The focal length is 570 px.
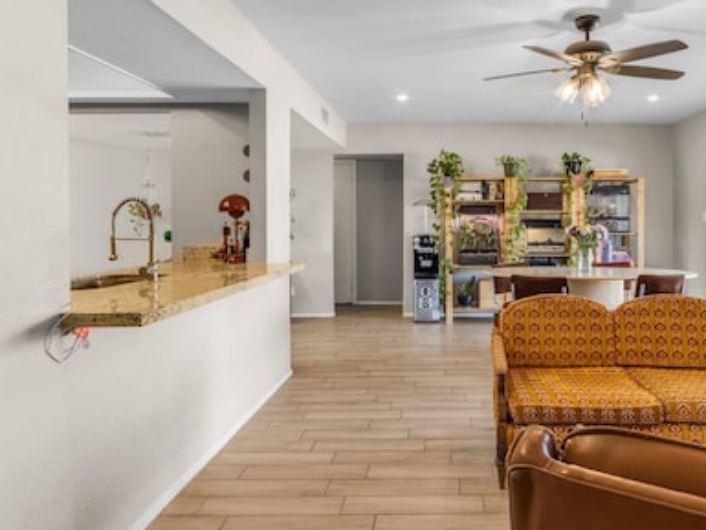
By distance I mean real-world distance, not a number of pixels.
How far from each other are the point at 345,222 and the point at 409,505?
6079 millimetres

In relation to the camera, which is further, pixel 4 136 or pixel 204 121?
pixel 204 121

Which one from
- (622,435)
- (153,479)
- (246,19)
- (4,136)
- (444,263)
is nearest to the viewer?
(622,435)

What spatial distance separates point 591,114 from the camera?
21.0 ft

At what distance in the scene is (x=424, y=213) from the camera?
7.32m

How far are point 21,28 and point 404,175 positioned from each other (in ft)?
19.1

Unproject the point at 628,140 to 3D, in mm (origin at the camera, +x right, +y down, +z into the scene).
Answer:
(3601, -1631, 6848)

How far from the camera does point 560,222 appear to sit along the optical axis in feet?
22.5

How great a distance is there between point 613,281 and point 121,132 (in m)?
5.12

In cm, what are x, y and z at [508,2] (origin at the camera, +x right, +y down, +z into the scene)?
(88, -150, 302)

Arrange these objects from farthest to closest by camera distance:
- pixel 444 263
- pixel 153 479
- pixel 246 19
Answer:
pixel 444 263, pixel 246 19, pixel 153 479

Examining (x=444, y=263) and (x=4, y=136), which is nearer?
(x=4, y=136)

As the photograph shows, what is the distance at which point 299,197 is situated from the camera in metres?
7.57

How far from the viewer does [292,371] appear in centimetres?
499

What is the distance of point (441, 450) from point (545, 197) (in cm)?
454

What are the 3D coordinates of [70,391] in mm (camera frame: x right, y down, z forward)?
(-925, 414, 2116)

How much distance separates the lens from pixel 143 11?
2642 mm

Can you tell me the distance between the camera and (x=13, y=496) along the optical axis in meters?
1.86

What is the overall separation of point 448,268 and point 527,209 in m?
1.25

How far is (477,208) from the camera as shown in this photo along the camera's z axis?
23.1ft

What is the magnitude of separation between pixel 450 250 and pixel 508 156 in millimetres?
1411

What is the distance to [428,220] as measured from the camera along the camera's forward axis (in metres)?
7.31

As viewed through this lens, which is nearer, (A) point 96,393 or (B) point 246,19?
(A) point 96,393
